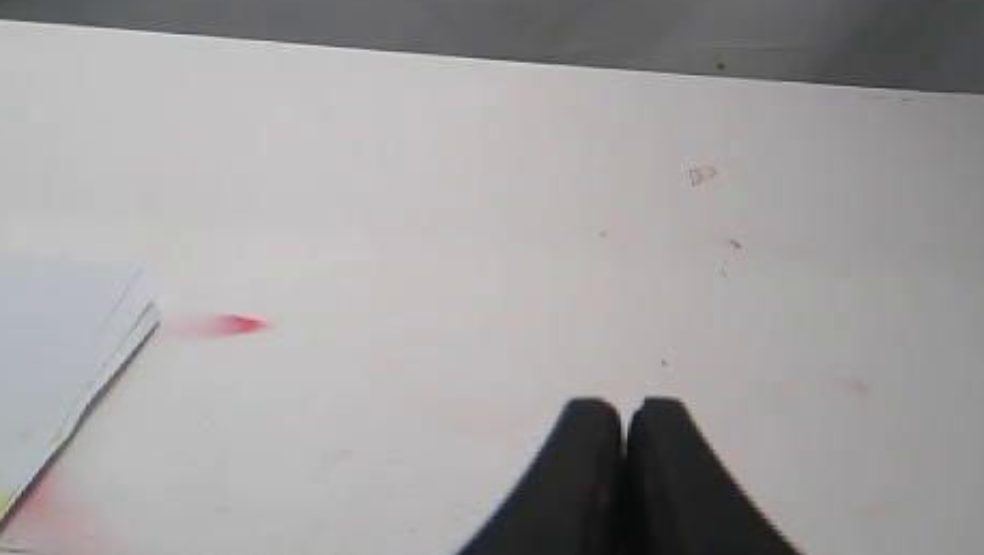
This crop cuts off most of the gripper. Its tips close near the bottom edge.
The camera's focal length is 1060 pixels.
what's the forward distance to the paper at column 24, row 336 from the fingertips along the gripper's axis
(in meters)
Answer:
0.275 m
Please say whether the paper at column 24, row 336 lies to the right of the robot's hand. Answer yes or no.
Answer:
no
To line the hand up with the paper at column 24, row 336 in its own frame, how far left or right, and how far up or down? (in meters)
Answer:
left by 0.224 m / down by 0.108 m
